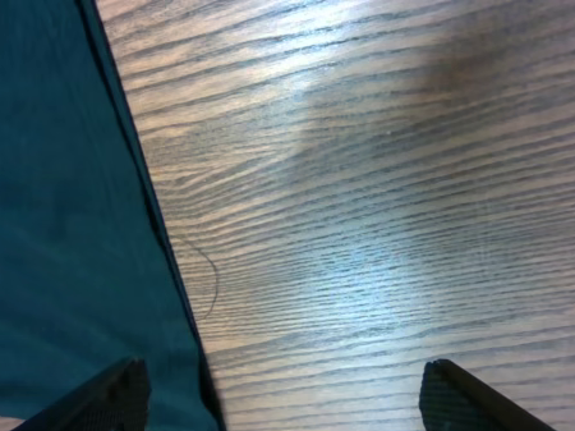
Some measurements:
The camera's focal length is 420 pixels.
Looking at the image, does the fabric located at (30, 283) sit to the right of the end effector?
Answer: No.
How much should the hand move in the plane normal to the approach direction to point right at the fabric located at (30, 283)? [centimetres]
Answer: Move 14.4 cm left and 5.4 cm down.
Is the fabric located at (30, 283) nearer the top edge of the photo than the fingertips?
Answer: Yes.
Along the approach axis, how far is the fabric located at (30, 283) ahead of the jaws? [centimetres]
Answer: The fabric located at (30, 283) is 12.6 cm ahead.
